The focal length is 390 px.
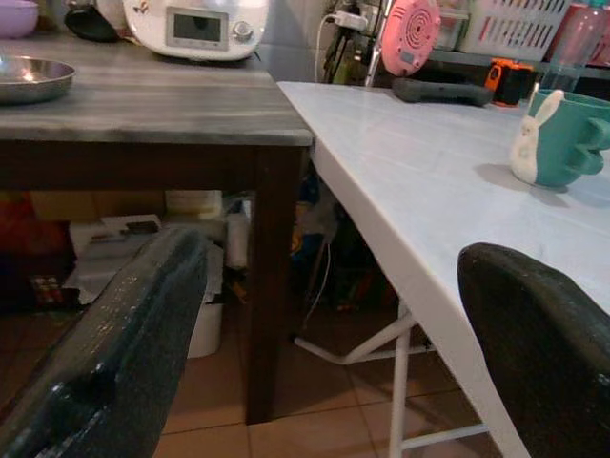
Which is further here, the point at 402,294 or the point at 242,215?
the point at 242,215

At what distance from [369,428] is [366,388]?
0.360ft

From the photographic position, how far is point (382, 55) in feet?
2.507

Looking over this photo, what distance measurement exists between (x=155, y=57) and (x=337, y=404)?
904 mm

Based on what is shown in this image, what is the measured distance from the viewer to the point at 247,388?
82.9 cm

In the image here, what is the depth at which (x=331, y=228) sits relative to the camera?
97.5 cm

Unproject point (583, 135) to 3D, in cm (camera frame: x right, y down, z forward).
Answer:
(27.6, -9.2, 38.4)

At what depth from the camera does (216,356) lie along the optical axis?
1.051m

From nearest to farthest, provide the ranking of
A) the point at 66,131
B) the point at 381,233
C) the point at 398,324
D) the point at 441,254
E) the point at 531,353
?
the point at 531,353 < the point at 441,254 < the point at 381,233 < the point at 66,131 < the point at 398,324

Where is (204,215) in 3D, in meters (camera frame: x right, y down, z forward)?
(-0.293, -0.034, 1.095)

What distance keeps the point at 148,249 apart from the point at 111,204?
3.381 ft

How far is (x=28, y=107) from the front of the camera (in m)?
0.467

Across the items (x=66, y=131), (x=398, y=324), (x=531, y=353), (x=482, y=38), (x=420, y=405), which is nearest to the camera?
(x=531, y=353)

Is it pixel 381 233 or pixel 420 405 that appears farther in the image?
pixel 420 405

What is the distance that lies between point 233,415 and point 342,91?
77.1 centimetres

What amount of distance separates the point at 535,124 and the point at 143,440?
46.9cm

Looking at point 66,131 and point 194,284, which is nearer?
point 194,284

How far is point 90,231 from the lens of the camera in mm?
992

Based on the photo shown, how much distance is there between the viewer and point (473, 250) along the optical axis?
0.096 meters

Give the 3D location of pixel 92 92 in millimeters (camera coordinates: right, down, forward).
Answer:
(-310, -194, 554)

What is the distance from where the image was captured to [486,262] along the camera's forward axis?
90mm

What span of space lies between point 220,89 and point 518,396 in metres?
0.662

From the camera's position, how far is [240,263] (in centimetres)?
104.7
